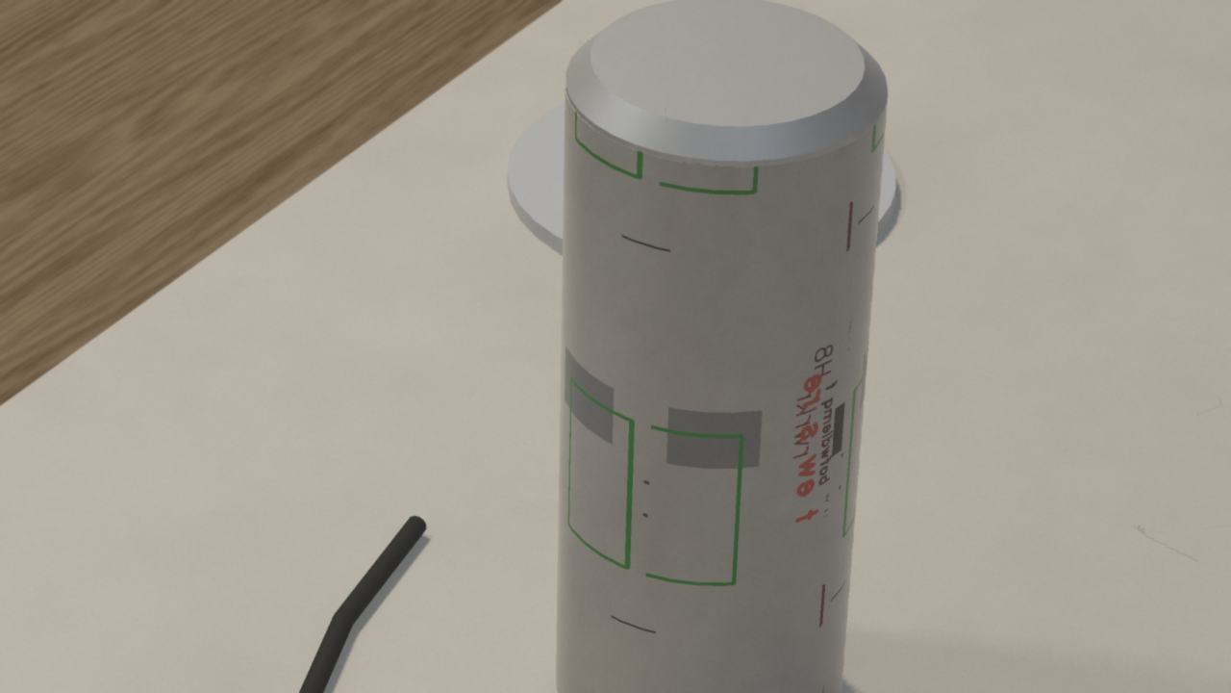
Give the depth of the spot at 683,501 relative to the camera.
54.5 centimetres
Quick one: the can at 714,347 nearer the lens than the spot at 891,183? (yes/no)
yes
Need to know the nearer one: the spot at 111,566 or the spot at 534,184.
the spot at 111,566
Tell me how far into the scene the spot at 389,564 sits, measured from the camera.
62.8 centimetres
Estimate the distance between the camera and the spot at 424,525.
64.0 centimetres
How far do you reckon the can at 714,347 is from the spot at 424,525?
12.9 centimetres
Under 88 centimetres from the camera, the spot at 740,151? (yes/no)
yes
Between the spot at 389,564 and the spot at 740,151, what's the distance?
15.3 centimetres
